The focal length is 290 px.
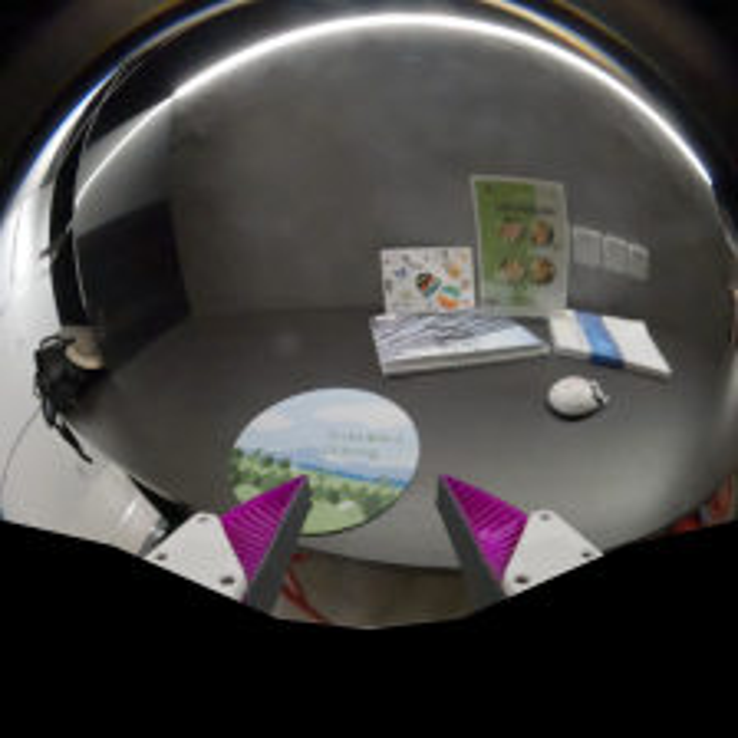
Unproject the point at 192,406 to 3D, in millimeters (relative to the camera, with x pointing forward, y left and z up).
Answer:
(407, 290, -64)

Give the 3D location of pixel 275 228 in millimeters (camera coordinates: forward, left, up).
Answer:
(677, 252, 372)

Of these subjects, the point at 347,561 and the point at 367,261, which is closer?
the point at 347,561

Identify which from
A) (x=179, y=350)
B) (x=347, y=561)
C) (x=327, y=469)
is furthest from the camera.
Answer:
(x=179, y=350)

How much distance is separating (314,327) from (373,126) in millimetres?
515

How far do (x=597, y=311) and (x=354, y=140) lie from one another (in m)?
0.761

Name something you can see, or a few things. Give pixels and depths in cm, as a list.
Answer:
- round mouse mat (340, 453): 30.4 cm
- green poster (515, 245): 51.1 cm
- small pale computer mouse (578, 397): 29.5 cm
- dark table (199, 380): 48.1 cm

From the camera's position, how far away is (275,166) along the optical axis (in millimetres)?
585

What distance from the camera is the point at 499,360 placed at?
441 mm

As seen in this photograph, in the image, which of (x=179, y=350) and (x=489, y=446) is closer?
(x=489, y=446)

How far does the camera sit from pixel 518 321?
585mm

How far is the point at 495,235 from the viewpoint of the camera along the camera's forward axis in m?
0.513

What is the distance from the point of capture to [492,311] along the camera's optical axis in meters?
0.598

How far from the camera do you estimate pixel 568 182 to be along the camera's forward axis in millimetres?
446

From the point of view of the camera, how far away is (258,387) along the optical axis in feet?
1.454

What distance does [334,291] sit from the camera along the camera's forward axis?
0.734m

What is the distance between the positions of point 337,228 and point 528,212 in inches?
17.67

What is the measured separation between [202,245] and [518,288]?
90.3 centimetres
